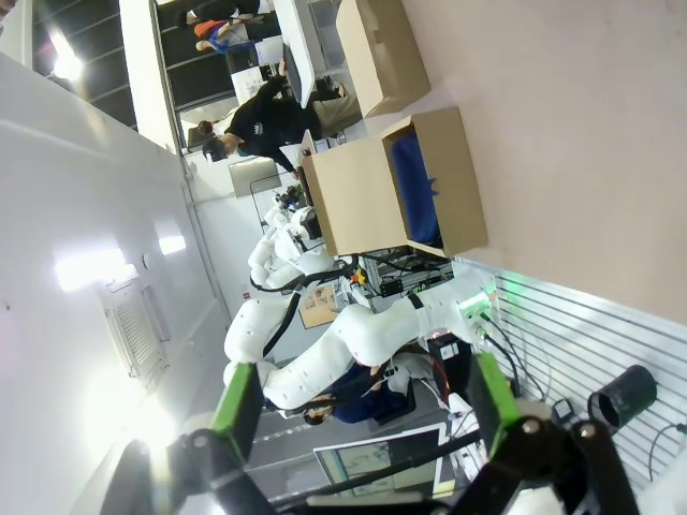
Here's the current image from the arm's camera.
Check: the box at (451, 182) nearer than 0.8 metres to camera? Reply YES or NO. YES
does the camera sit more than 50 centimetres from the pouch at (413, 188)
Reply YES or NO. YES
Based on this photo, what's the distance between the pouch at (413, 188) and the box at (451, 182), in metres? Approx. 0.120 metres
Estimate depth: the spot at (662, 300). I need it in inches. Approx. 11.5 inches
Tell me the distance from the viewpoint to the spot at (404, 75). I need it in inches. Approx. 24.9 inches
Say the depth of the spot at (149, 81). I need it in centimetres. Approx. 478.4 centimetres
